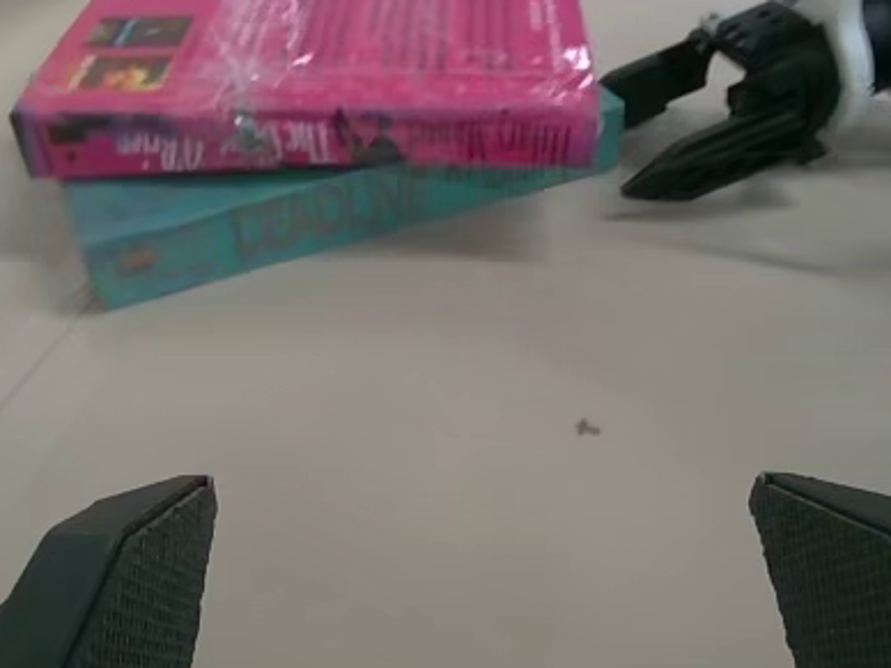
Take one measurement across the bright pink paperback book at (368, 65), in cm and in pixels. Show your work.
True size ≈ 22.5 cm
Endpoints: (36, 74), (592, 60)
Apparent size = √((592 - 36)² + (74 - 60)²) = 556 px
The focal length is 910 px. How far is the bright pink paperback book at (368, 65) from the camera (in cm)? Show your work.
Depth = focal length · true size / apparent size = 910 · 22.5 / 556 = 36.8 cm
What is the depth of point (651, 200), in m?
0.40
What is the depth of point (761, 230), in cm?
37.5
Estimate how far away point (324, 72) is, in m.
0.36
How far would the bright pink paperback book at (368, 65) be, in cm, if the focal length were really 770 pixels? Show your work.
Depth = focal length · true size / apparent size = 770 · 22.5 / 556 = 31.2 cm
